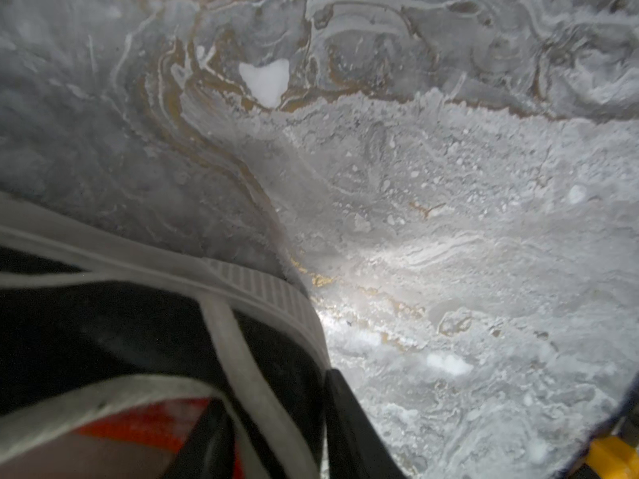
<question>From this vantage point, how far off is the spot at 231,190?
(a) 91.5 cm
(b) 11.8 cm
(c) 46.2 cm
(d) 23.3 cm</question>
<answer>b</answer>
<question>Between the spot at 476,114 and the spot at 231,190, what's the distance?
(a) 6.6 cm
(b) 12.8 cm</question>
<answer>b</answer>
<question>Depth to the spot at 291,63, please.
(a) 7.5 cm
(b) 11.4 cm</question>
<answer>b</answer>
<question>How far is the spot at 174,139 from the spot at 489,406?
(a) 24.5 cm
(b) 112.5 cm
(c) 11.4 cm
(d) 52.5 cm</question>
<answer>a</answer>
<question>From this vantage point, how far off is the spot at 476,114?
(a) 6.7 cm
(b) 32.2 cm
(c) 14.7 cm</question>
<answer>c</answer>
